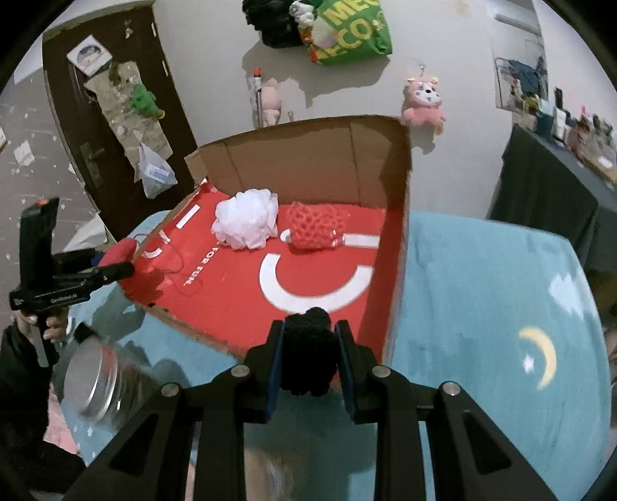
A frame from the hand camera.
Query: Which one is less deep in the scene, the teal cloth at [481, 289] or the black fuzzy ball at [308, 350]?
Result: The black fuzzy ball
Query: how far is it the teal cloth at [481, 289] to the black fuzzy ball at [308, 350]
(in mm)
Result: Approx. 213 mm
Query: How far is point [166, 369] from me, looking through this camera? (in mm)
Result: Approx. 218 mm
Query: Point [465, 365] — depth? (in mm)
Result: Approx. 160 mm
